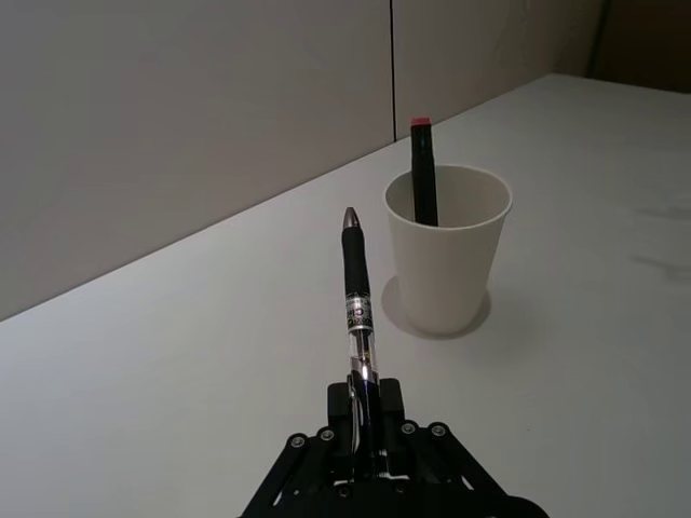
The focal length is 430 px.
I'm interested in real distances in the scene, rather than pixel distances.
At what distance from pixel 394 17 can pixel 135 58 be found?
1.086ft

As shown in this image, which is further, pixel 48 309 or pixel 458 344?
pixel 48 309

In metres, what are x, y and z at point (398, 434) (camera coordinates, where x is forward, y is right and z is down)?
(0.149, 0.018, 0.064)

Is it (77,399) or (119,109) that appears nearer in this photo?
(77,399)

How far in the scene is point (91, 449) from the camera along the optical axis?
289 mm

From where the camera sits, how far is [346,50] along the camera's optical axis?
530 mm

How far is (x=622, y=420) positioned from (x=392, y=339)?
16.7 cm

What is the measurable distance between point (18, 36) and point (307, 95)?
0.28 meters

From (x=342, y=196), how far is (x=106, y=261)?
0.28 meters

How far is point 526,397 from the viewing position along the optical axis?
29.7 centimetres

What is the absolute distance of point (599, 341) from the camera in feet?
1.09

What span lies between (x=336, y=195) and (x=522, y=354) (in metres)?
0.30

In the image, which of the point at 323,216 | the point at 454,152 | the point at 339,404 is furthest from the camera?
the point at 454,152

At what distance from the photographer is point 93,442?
0.958 feet

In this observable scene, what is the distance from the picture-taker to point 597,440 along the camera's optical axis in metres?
0.27

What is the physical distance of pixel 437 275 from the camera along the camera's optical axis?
0.30 meters

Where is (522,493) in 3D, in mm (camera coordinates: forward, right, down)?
(253, 105, 144)

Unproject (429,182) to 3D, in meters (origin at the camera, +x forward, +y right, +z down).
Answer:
(0.318, 0.061, -0.052)

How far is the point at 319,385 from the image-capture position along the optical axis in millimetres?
316

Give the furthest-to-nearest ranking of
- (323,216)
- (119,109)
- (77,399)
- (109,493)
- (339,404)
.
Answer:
(323,216), (119,109), (77,399), (109,493), (339,404)

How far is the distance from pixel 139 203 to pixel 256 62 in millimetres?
199

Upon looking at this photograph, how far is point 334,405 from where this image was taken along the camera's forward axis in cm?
16.0

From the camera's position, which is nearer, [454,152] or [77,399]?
[77,399]
